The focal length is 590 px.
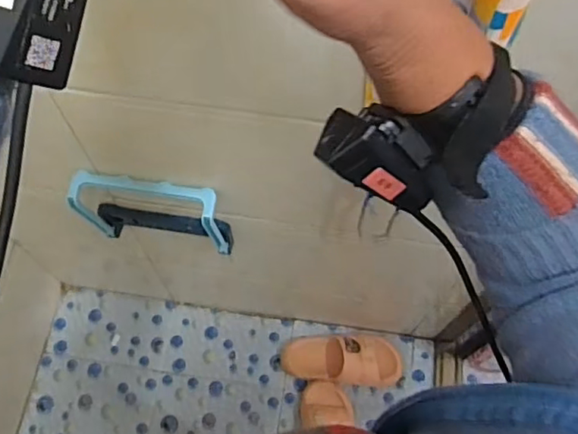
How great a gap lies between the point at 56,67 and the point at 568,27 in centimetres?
44.6

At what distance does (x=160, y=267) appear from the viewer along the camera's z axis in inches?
59.43

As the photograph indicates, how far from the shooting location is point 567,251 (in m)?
0.315

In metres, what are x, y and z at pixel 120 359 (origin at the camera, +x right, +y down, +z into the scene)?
(-0.411, 0.348, 1.441)

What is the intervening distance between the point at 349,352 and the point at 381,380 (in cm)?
10.0

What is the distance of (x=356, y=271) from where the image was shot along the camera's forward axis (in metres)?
1.483

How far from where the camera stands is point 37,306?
4.596 feet

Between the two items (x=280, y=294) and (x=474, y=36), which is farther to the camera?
(x=280, y=294)

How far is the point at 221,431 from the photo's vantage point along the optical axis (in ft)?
4.531

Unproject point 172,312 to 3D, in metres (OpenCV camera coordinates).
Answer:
(-0.295, 0.243, 1.494)

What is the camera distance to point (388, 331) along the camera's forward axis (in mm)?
1466

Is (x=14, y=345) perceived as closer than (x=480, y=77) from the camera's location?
No

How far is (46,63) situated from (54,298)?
136.8cm

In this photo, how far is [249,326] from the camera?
146.7 centimetres

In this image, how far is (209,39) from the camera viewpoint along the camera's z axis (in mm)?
625

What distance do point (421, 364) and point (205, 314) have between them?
1.791 feet

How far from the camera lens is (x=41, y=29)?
0.203m

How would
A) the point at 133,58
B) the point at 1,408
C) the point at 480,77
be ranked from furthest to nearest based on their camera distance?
the point at 1,408, the point at 133,58, the point at 480,77

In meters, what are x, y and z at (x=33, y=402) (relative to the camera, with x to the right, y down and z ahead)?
(-0.606, 0.440, 1.398)

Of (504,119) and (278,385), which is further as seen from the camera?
(278,385)

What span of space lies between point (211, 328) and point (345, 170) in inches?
48.45

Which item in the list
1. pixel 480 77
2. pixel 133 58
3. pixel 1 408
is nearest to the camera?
pixel 480 77

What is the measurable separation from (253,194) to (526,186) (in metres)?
0.632
